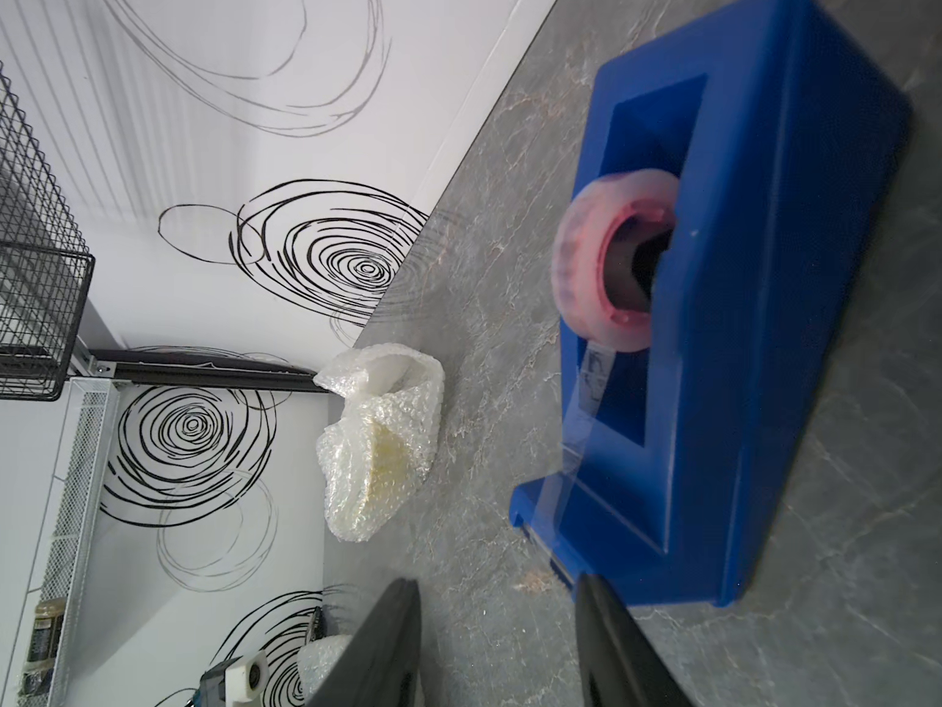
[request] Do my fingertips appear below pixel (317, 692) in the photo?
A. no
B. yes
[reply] A
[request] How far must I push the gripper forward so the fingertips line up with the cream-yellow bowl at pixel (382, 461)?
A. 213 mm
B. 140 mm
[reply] A
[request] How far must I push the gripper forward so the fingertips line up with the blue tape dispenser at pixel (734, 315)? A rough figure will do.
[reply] 32 mm.
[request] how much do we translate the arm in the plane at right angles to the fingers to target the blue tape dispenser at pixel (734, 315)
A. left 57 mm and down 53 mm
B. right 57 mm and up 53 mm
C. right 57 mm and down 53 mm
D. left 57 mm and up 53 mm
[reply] B
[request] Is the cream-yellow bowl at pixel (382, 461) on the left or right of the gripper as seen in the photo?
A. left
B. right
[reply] A
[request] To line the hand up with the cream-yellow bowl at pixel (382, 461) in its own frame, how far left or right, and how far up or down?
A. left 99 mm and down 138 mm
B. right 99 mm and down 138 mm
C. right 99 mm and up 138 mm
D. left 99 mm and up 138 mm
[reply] A
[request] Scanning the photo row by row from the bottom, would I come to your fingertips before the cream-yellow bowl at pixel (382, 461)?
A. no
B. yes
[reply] B
